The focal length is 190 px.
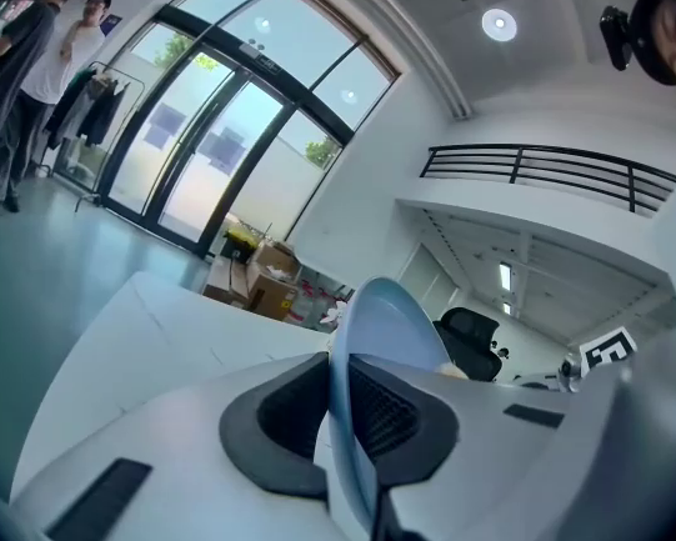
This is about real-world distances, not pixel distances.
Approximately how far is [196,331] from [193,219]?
2371 millimetres

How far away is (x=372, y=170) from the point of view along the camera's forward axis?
8.495 ft

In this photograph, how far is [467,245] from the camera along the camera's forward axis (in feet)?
11.10

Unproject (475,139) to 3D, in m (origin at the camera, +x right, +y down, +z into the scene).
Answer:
(2.335, -2.173, 2.352)

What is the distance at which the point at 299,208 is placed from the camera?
2.59 m

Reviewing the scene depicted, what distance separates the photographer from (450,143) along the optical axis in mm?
2744

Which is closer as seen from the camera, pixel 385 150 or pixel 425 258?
pixel 385 150

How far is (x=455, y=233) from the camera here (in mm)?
3306

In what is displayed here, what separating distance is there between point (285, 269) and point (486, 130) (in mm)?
3929

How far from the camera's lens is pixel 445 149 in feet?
8.82

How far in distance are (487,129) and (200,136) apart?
4299 mm

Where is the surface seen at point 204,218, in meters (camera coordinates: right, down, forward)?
(-1.676, -0.647, 2.005)

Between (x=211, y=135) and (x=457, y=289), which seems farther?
(x=457, y=289)

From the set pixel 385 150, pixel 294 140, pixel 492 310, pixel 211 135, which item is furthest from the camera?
pixel 492 310

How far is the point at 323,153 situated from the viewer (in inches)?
97.03

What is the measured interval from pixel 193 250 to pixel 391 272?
128.99 inches

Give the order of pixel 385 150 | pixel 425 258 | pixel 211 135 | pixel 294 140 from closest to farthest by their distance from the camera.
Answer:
pixel 211 135, pixel 294 140, pixel 385 150, pixel 425 258

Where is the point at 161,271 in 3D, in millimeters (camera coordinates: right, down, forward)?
(-1674, 32, 1396)

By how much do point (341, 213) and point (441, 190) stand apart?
1482 mm

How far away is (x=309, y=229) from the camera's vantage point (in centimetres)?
248.5

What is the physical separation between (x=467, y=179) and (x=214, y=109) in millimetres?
3521

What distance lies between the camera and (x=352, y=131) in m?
2.45

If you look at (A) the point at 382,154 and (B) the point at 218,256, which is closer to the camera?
(B) the point at 218,256
